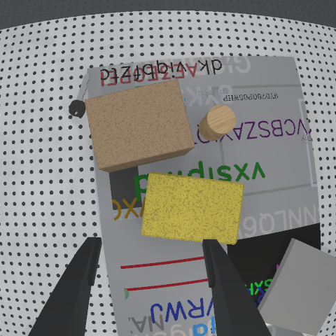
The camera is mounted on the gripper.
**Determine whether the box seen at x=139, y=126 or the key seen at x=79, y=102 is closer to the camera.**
box

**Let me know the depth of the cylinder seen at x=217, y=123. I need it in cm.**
25.9

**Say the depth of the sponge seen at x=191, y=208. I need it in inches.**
10.6

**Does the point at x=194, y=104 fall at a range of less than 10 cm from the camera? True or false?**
False

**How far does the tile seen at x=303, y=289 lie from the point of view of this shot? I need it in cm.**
29.2

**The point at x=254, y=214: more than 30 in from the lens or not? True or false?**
False

